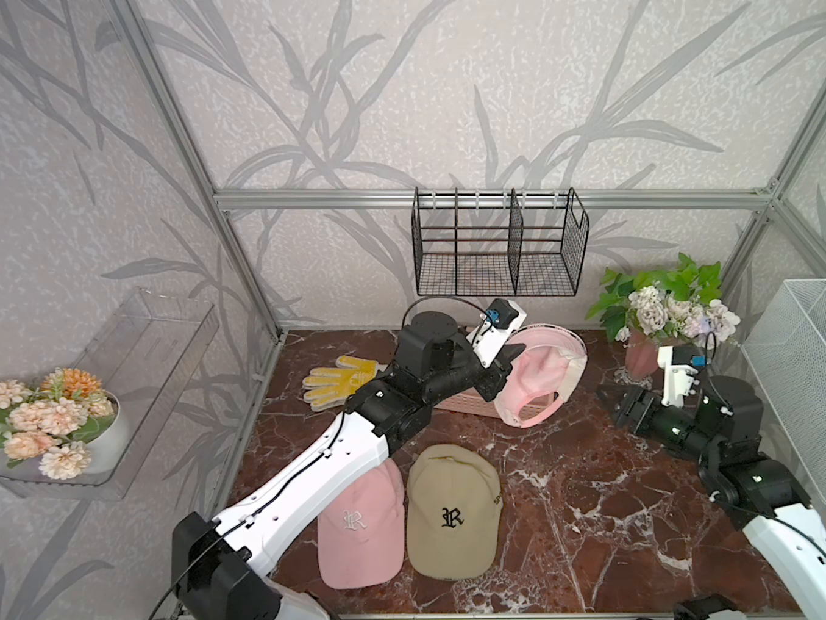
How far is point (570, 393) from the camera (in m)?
0.84
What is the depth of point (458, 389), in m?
0.61
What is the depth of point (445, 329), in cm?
53.8
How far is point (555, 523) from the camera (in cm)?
89.2
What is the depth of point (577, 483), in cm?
94.8
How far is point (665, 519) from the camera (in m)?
0.90
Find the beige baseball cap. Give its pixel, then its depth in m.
(453, 496), 0.830 m
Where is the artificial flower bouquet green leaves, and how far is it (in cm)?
(684, 300), 87.0 cm
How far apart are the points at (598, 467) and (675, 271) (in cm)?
43.4
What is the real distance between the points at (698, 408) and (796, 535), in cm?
16.6
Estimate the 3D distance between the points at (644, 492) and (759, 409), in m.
0.46
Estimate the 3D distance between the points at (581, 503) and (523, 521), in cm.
12.8
